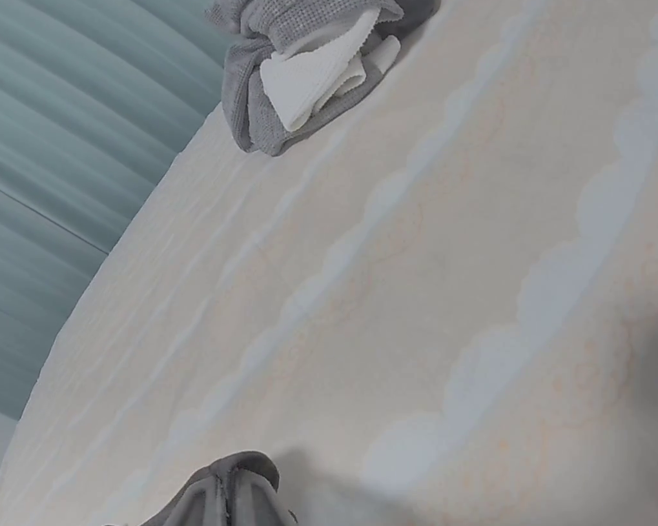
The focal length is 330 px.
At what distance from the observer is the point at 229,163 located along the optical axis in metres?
0.378

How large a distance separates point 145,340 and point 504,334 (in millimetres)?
261

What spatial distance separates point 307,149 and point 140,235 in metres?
0.556

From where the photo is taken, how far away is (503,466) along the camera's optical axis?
2.54 inches

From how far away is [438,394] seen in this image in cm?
8.4

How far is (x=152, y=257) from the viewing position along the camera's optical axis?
42.3 cm

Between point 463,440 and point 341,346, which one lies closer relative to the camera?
point 463,440

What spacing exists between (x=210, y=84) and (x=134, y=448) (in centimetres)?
144.6

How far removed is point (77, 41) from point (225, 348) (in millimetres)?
1519

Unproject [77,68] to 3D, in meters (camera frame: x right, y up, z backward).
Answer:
(-0.925, 0.831, -1.002)

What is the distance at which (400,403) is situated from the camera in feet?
0.293

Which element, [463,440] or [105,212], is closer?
[463,440]

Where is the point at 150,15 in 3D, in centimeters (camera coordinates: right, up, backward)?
(-61.5, 101.2, -104.6)

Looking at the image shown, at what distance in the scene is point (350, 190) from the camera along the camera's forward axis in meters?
0.168

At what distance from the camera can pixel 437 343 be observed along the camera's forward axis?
0.307ft

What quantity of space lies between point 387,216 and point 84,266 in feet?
5.558

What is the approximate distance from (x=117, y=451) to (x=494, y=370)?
0.222m

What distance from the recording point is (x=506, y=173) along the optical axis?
4.35 inches

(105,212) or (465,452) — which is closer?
(465,452)

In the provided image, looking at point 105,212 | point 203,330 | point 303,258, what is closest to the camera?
point 303,258

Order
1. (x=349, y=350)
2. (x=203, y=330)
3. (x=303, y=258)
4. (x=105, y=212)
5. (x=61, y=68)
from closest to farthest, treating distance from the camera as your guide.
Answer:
1. (x=349, y=350)
2. (x=303, y=258)
3. (x=203, y=330)
4. (x=61, y=68)
5. (x=105, y=212)

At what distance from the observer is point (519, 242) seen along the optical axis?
9.4cm

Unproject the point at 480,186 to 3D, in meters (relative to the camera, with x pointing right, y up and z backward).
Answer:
(0.052, 0.026, -0.115)
